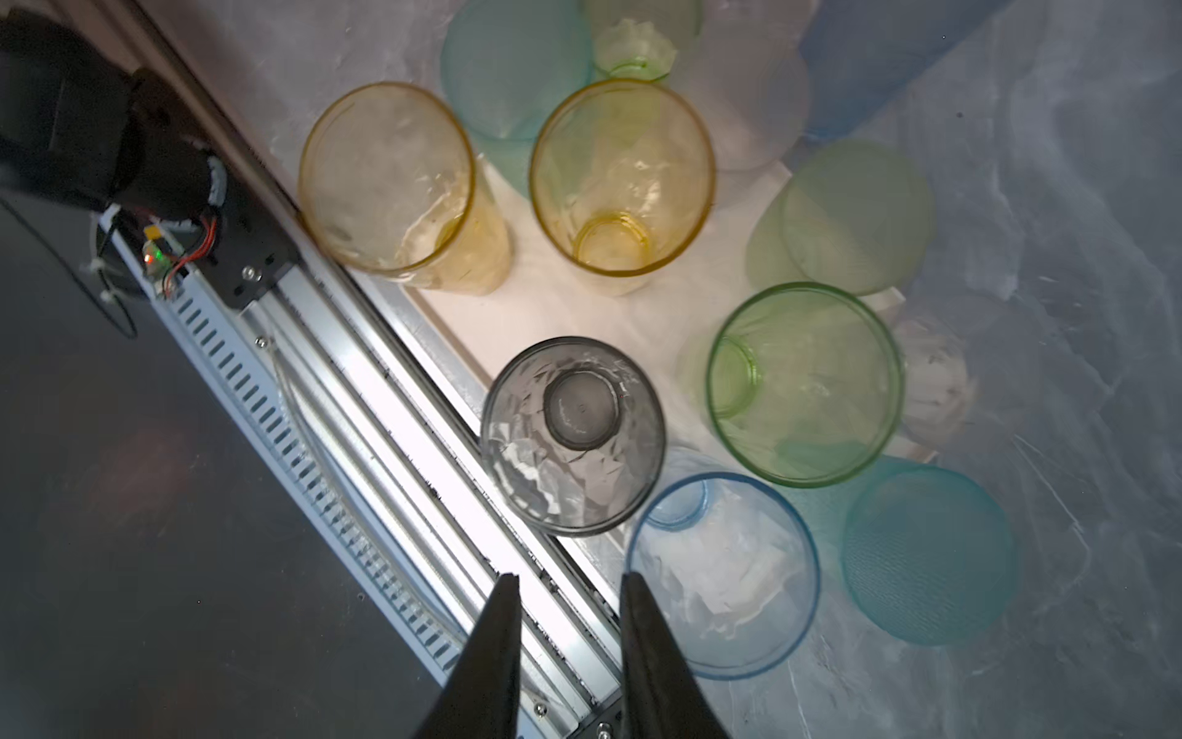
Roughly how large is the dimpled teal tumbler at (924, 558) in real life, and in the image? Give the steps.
True size ≈ 8.0 cm
Endpoints: (848, 589), (1008, 525)
Apparent size = sqrt((1008 - 848)^2 + (589 - 525)^2) = 172 px
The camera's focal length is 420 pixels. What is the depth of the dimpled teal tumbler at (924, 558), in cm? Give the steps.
Distance = focal length * true size / apparent size = 420 * 8.0 / 172 = 19.5 cm
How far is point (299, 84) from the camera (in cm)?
34.5
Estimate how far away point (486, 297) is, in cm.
32.9
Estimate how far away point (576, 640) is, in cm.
32.7
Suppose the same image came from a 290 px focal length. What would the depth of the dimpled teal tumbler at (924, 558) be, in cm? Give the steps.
Distance = focal length * true size / apparent size = 290 * 8.0 / 172 = 13.5 cm
